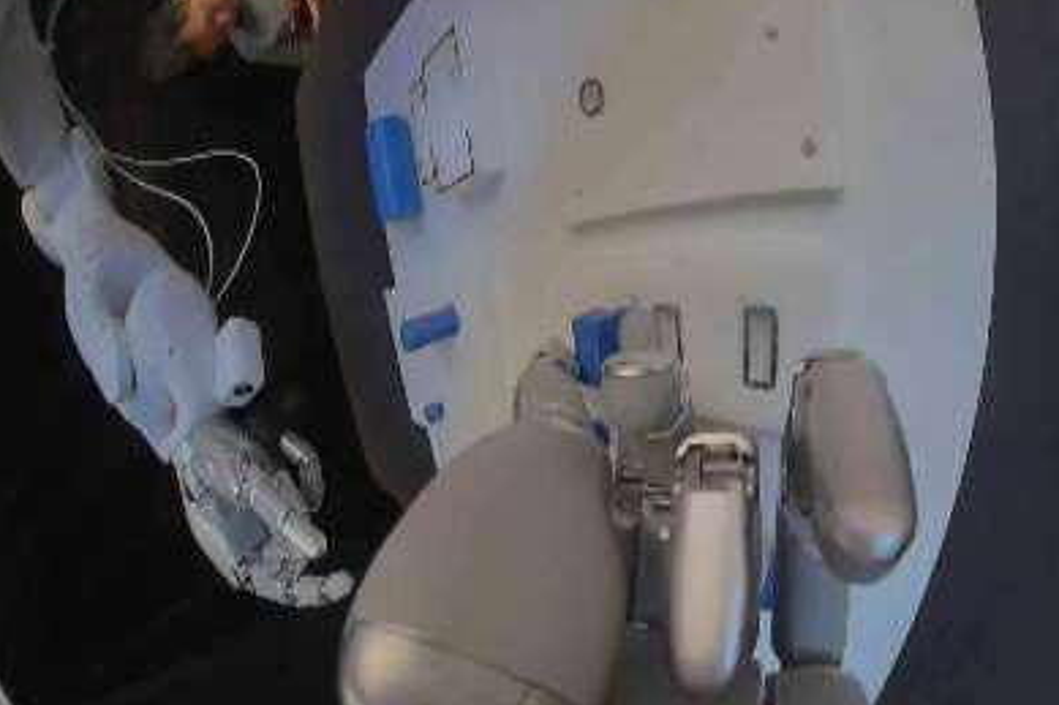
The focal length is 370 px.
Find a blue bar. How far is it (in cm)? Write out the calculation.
Pixel: (390, 151)
Opposite edges: (384, 119), (400, 218)
Apparent span = √((400 − 384)² + (218 − 119)²) = 100 px
Physical span ≈ 5.8 cm
Depth = focal length × physical span / apparent span = 370 × 5.8 / 100 = 21.5 cm
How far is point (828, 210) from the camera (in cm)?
9.4
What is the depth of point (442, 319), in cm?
22.2
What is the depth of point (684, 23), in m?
0.096
